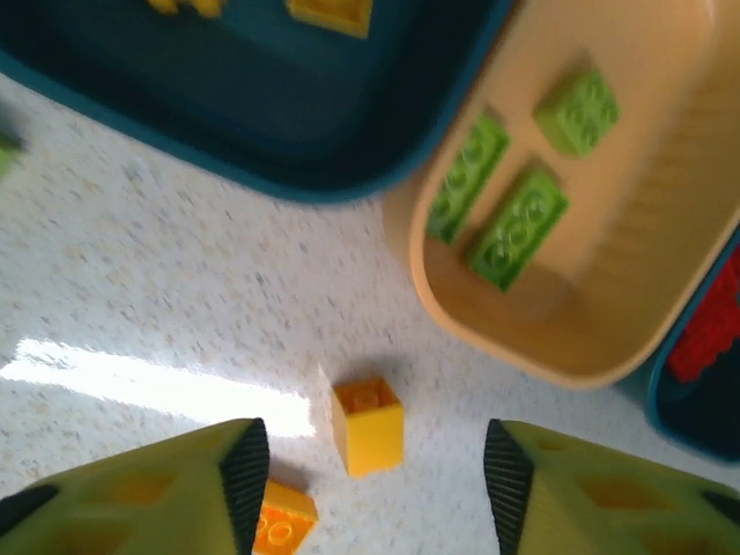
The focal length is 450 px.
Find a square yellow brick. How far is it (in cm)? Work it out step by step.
Pixel: (365, 407)
Edge pixels: (360, 382), (378, 469)
Size in pixels = √((378 - 360)² + (469 - 382)²) = 89 px
Physical size ≈ 4.7 cm
Depth = focal length × physical size / size in pixels = 450 × 4.7 / 89 = 23.8 cm
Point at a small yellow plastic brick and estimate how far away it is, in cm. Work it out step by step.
Pixel: (345, 16)
Edge pixels: (296, 19), (370, 19)
Size in pixels = 370 - 296 = 74 px
Physical size ≈ 3.0 cm
Depth = focal length × physical size / size in pixels = 450 × 3.0 / 74 = 18.2 cm
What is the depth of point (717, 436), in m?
0.31
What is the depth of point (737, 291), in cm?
31.7
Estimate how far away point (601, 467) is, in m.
0.07
